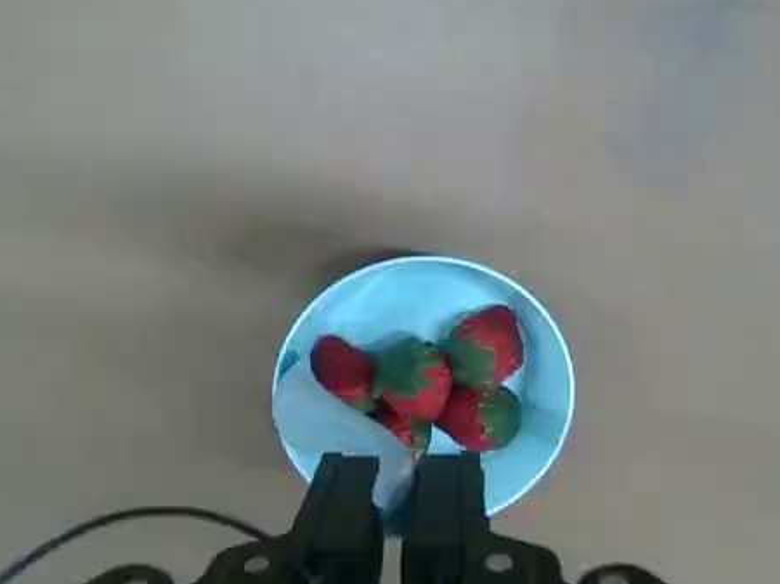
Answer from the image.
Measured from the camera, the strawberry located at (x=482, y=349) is 0.274m away.
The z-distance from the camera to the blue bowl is 0.292m.
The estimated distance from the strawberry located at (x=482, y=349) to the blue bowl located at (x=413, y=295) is 0.040m.
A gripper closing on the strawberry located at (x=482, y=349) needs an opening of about 0.031m.
